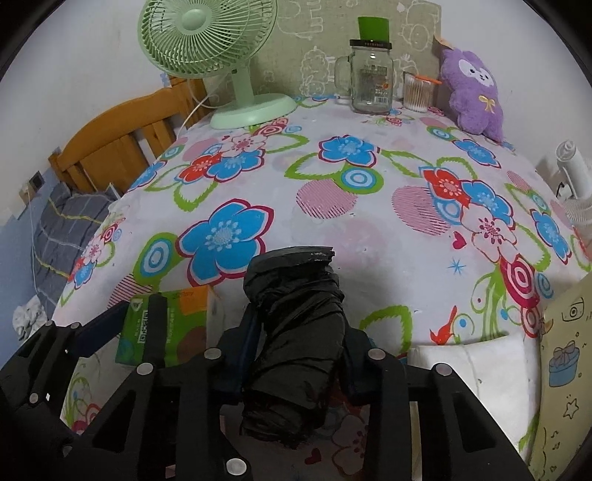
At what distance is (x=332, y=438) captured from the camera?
8.8 cm

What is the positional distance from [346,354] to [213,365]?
0.049 metres

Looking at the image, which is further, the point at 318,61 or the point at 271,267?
the point at 318,61

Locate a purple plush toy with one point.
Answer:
(476, 94)

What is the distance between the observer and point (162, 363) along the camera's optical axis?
0.331ft

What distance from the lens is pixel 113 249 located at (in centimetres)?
19.5

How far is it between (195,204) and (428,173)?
25.3cm

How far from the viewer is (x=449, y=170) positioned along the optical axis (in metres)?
0.212

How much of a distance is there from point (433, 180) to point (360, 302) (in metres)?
0.165

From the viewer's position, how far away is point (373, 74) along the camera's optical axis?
0.271m

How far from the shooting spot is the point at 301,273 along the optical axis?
0.385 feet

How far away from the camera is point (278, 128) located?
1.029ft

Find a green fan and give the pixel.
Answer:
(218,55)

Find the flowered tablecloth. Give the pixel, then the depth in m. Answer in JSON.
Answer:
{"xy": [370, 207], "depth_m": 0.184}

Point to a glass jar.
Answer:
(370, 78)

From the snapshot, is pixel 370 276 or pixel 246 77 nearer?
pixel 370 276

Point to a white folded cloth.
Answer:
(477, 362)

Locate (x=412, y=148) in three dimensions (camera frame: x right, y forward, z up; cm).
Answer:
(15.3, 24.5, 13.7)

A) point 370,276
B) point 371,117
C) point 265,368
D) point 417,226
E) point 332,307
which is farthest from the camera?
point 371,117

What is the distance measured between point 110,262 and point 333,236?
0.227 metres

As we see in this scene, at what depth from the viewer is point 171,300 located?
0.410ft

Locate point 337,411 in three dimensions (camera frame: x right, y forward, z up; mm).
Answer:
(23, 97, -82)
